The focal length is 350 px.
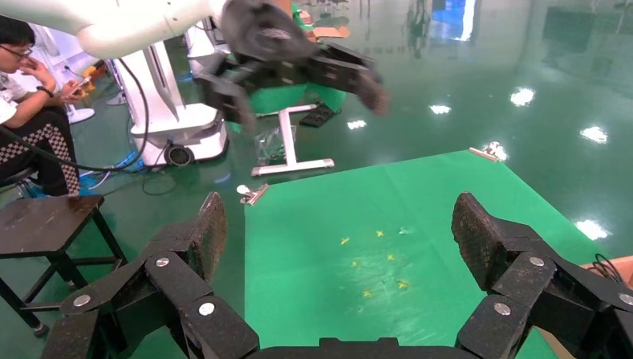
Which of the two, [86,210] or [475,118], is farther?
[475,118]

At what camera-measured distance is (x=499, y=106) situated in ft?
8.37

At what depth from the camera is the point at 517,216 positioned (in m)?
0.68

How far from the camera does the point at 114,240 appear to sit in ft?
5.13

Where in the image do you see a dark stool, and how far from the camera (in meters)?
(42, 221), 1.238 meters

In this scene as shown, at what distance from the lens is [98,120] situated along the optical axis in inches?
132.08

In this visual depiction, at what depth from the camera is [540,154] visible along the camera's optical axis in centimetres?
200.6

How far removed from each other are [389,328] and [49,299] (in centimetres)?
178.2

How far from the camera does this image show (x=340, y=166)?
224.2 centimetres

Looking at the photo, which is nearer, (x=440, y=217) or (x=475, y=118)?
(x=440, y=217)

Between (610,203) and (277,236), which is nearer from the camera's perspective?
(277,236)

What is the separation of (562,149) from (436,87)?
3.866ft

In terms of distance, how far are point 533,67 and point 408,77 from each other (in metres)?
1.08

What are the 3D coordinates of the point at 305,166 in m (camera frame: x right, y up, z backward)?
(-0.074, 0.084, -2.308)

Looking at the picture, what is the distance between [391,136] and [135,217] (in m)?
1.73

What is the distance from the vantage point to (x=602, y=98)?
248.8 cm

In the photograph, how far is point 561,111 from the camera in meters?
2.39

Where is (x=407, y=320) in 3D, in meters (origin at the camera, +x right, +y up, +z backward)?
(0.132, -0.205, -0.508)

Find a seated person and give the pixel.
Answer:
(9,106)
